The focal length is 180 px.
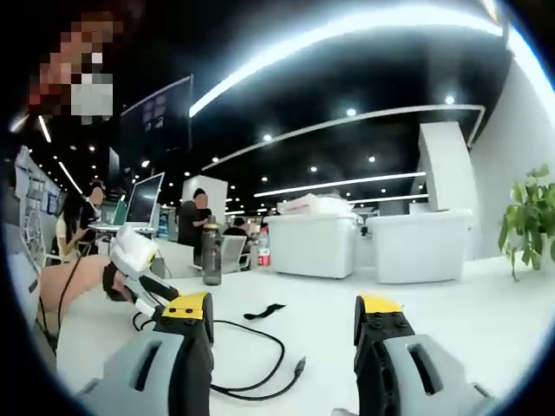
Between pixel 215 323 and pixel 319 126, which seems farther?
pixel 319 126

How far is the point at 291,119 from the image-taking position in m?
3.065

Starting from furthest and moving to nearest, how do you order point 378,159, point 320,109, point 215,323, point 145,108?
1. point 378,159
2. point 320,109
3. point 145,108
4. point 215,323

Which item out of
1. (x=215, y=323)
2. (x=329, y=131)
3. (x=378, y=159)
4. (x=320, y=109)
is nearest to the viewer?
(x=215, y=323)

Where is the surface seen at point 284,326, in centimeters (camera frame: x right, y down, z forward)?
(-0.6, 23.2, 30.6)

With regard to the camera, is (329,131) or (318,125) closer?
(318,125)

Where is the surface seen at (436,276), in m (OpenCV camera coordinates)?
(0.511, 0.232, 0.440)

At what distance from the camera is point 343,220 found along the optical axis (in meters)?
0.701

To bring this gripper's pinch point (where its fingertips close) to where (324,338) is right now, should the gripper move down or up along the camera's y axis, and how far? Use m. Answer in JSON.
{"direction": "down", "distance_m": 0.167}

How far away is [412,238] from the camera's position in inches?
19.64

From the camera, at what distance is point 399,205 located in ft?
15.315

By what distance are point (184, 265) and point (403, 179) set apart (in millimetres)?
5614

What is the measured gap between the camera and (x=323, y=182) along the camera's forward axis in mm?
5440

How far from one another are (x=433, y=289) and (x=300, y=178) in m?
5.198

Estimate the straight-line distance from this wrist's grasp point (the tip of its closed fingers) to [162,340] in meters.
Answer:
0.102

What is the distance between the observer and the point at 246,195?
5.888 meters

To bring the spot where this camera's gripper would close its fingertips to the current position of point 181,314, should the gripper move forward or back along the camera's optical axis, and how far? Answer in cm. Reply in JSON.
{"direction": "back", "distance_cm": 5.4}

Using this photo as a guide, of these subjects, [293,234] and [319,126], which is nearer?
[293,234]

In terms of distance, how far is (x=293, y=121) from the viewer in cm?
312.9

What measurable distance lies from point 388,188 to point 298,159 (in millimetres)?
2847

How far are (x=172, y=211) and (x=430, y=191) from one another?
678.4cm

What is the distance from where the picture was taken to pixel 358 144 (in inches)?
143.70

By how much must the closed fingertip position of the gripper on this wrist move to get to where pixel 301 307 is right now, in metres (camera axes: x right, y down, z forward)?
(0.024, 0.194, 0.286)

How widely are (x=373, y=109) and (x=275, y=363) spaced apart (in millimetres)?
3319

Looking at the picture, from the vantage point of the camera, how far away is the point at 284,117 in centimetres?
303.0

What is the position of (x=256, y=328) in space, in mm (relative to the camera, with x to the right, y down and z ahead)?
(-58, 228, 289)

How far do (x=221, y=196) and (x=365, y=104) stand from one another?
15.824ft
